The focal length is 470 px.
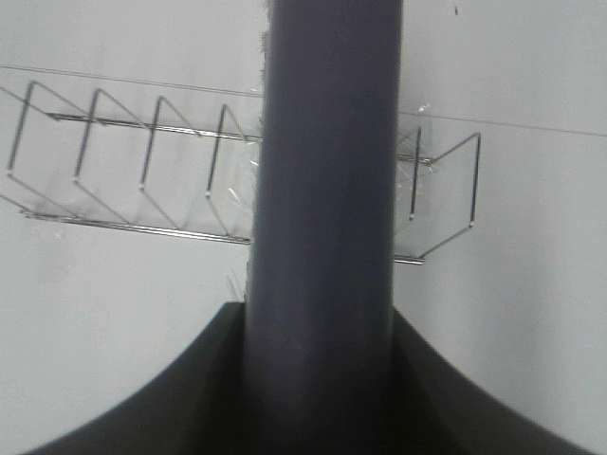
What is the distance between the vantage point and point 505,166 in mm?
375

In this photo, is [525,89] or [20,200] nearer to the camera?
[20,200]

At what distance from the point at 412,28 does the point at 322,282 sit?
35.8 cm

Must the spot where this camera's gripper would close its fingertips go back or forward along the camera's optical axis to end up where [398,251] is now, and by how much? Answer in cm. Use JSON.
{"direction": "forward", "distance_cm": 24.2}

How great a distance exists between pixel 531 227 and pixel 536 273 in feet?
0.12

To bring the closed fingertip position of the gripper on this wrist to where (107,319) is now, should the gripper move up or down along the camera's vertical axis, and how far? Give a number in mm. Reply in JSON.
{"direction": "down", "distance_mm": 47}

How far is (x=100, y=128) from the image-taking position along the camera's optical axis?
0.37m

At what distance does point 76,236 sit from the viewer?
1.164 ft

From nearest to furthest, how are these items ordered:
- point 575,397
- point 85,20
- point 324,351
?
1. point 324,351
2. point 575,397
3. point 85,20

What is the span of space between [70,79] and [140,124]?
0.216 ft

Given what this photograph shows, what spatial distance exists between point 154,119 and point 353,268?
0.32 m

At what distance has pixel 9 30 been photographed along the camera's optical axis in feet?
1.24

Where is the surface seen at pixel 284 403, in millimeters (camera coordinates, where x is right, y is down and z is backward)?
(-3, 33, -83)

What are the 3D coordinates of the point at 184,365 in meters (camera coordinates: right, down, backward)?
(-0.021, 0.027, -0.085)

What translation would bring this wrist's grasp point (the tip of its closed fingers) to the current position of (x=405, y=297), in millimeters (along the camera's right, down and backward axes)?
(76, 33, -235)

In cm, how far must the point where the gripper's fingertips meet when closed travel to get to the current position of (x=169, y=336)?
25.2

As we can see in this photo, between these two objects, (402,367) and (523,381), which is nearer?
(402,367)

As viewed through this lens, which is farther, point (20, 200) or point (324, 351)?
point (20, 200)

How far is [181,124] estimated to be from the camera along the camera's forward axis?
1.223 ft

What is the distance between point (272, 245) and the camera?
0.291ft

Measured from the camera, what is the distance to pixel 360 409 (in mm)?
84

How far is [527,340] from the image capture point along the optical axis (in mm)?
353

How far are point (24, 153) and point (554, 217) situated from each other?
1.339 ft

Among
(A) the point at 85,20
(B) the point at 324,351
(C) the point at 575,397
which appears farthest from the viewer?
(A) the point at 85,20

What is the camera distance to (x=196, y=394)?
0.247 ft

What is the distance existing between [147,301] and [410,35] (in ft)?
0.96

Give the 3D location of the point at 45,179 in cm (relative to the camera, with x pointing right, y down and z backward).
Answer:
(-19.4, -2.4, -36.0)
